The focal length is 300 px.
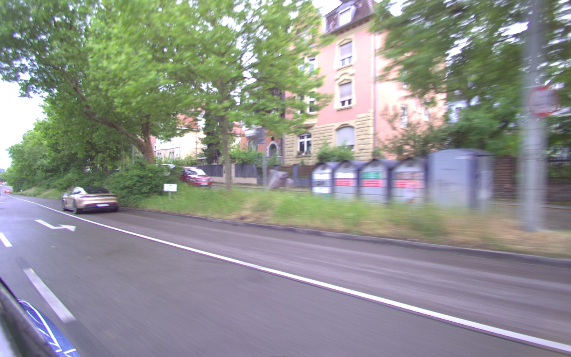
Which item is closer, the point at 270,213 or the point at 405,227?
the point at 405,227

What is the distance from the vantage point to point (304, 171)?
74.5 feet

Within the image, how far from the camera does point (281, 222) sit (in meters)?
9.00

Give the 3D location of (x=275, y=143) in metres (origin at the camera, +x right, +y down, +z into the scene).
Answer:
(-0.67, -3.76, 34.15)

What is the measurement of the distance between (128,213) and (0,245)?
27.5 ft

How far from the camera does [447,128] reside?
15955mm

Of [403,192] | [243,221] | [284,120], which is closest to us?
[403,192]

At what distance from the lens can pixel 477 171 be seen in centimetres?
704

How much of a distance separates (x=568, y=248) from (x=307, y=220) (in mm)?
5358

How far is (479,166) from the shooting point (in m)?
7.10

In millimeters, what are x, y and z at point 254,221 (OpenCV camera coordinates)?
(-879, 1397, 9682)

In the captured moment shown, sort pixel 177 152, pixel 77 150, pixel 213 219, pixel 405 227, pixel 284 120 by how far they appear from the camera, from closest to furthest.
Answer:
pixel 405 227 → pixel 213 219 → pixel 284 120 → pixel 77 150 → pixel 177 152

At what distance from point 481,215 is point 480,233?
0.76 meters

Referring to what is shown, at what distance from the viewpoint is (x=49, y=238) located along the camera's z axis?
8288mm

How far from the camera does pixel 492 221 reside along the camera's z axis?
588cm

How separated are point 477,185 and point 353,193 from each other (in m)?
3.52

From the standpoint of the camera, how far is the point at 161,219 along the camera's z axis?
41.3 feet

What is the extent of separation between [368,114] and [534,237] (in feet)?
56.4

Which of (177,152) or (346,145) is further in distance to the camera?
(177,152)

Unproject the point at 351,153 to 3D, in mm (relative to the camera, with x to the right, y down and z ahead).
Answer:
(4624, -1563, 19598)

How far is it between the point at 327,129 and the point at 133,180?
1488cm

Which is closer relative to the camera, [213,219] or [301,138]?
[213,219]

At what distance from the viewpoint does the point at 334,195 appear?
10.1 meters
